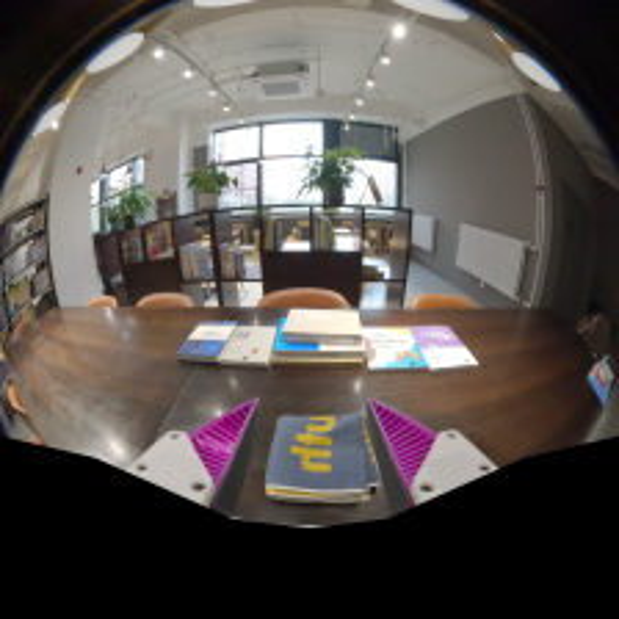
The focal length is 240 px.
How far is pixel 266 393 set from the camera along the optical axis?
566 mm

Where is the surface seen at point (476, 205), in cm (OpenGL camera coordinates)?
(245.2, 151.3, -267.0)

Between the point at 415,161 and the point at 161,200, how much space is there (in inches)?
246.51

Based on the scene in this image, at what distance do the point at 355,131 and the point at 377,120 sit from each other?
0.709 metres

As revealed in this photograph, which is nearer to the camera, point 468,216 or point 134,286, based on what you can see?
point 134,286

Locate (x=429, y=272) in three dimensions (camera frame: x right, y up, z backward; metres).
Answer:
(2.496, 0.762, -4.578)

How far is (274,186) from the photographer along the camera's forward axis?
216.41 inches

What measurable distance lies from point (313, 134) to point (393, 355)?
6.190 m

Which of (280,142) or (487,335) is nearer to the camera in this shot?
(487,335)

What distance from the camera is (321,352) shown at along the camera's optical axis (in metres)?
0.664

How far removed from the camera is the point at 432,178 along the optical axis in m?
3.825

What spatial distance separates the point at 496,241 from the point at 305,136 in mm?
5035

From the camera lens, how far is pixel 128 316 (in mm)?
956

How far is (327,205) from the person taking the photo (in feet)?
5.387

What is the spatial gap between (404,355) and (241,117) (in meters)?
6.217

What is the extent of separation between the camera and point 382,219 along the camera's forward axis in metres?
5.213

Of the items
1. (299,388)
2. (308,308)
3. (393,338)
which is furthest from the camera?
(308,308)

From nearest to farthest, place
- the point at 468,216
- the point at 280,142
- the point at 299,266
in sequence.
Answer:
the point at 299,266 → the point at 468,216 → the point at 280,142

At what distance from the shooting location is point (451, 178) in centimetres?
315.9

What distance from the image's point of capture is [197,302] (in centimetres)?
225.6

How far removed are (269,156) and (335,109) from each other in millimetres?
2080

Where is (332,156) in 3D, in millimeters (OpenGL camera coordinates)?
(169, 1120, -1517)

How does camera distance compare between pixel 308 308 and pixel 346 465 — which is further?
pixel 308 308
